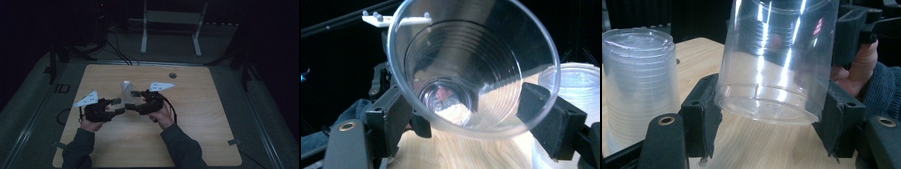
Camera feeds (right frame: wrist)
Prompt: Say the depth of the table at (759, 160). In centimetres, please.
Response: 28.3 cm

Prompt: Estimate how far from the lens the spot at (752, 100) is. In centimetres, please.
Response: 7.3 cm

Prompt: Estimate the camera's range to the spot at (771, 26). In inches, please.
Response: 2.9 in

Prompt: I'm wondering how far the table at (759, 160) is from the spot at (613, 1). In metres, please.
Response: 2.306 m

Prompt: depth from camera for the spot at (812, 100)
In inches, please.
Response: 2.9 in

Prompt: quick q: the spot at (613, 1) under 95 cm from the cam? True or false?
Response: false

